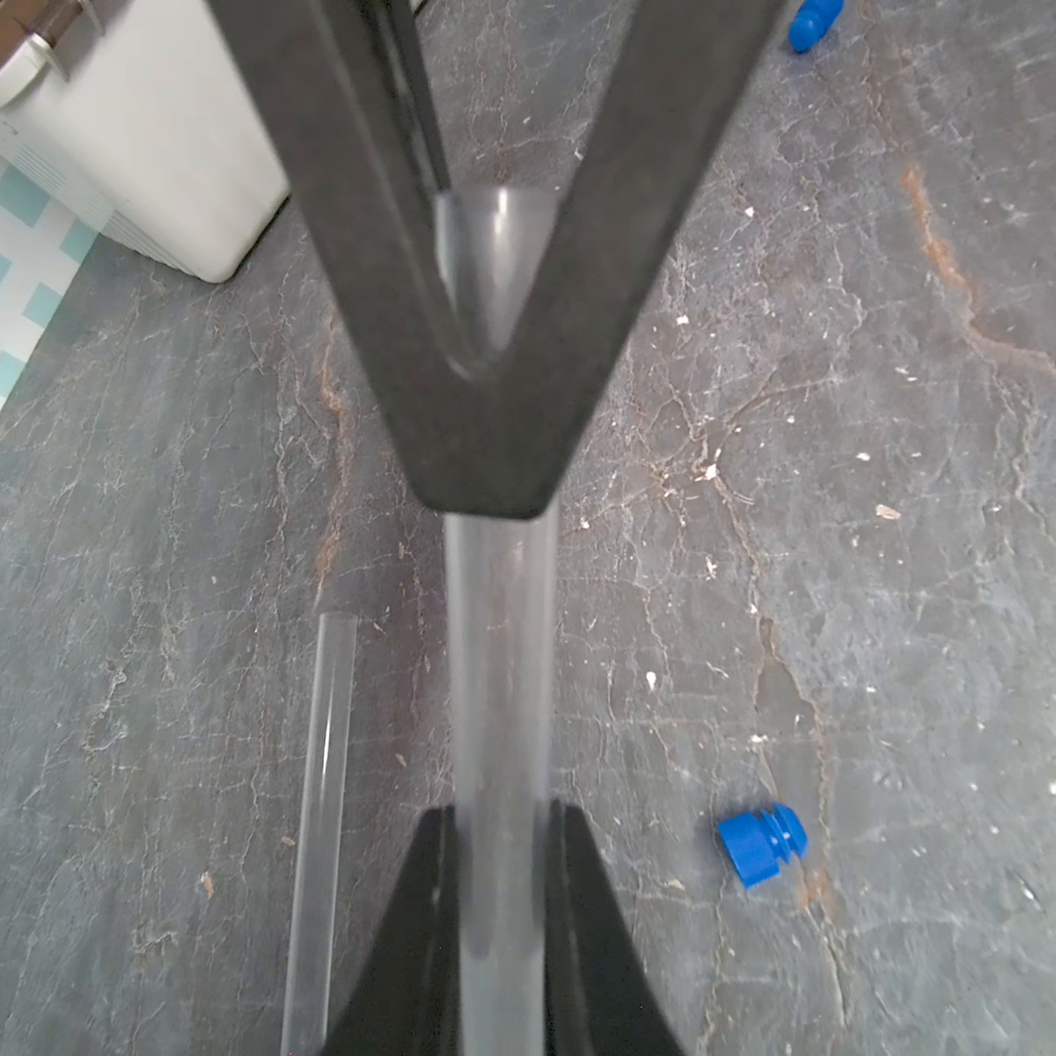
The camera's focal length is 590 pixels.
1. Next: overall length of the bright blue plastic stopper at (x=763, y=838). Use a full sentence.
A ruler laid along the bright blue plastic stopper at (x=763, y=838) would read about 0.021 m.
